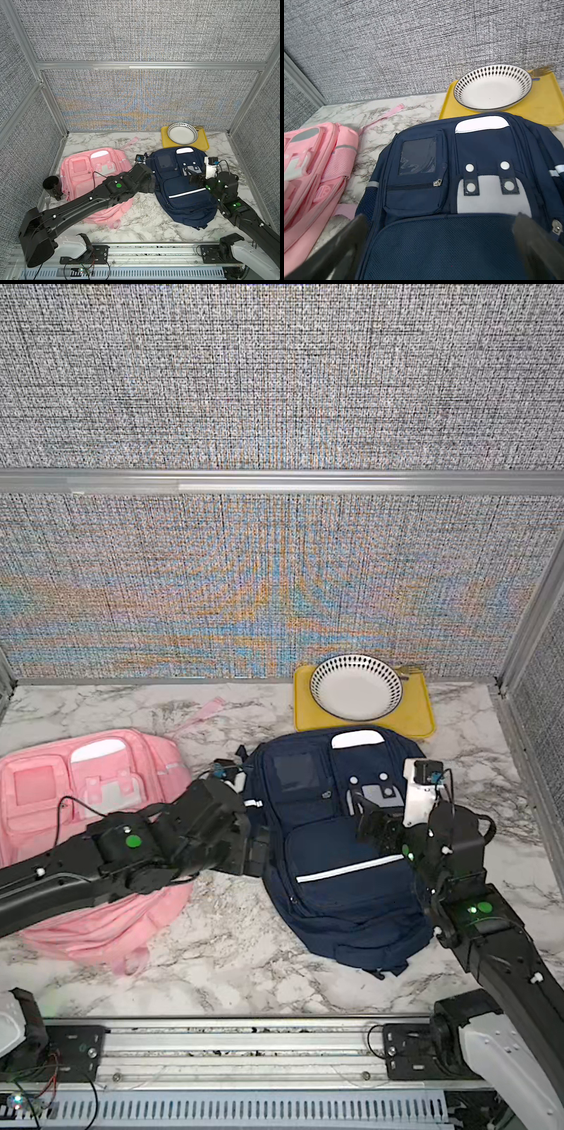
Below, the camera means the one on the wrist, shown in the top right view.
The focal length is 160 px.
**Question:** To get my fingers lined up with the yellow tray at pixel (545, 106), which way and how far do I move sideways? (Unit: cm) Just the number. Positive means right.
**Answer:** +25

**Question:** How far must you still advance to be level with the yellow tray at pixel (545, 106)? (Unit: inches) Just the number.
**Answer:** 12

